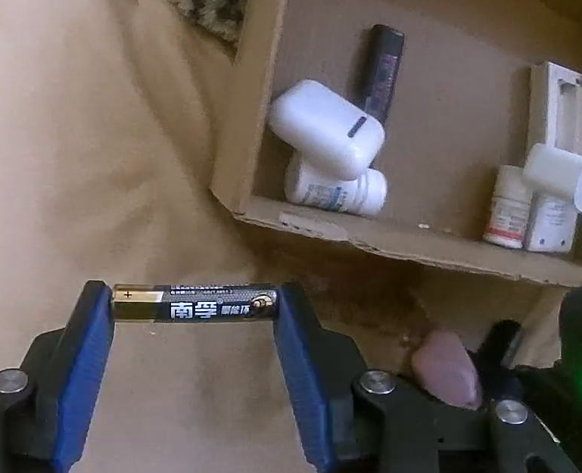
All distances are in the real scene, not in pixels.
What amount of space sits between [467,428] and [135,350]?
0.565 feet

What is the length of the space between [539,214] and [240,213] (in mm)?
221

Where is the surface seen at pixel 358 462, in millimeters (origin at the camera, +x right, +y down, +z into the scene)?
(13, 37, 71)

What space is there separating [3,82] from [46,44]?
33 mm

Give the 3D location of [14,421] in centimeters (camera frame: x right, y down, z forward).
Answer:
(-4.5, 3.4, 6.6)

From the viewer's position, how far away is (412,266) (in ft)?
0.857

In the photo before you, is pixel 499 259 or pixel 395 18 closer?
pixel 499 259

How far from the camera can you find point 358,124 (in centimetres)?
22.0

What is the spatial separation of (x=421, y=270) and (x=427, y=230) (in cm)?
2.3

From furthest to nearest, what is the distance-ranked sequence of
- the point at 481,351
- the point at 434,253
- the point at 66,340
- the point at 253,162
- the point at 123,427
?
the point at 481,351
the point at 123,427
the point at 434,253
the point at 253,162
the point at 66,340

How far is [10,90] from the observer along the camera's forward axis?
20.9cm

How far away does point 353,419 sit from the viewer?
0.254 feet

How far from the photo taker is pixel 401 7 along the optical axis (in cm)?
25.1

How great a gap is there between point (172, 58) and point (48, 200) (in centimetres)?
10.1

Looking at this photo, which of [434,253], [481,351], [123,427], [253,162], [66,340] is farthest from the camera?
[481,351]

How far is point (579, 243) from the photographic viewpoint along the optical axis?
0.301 metres

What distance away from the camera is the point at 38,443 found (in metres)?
0.064

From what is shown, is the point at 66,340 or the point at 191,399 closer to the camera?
the point at 66,340

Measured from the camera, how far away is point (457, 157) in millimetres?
272

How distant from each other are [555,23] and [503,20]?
0.184 ft

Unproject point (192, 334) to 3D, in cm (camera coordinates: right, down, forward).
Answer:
(-4.6, 4.8, 22.1)

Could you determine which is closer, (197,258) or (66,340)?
(66,340)

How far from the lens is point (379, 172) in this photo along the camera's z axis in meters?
0.243
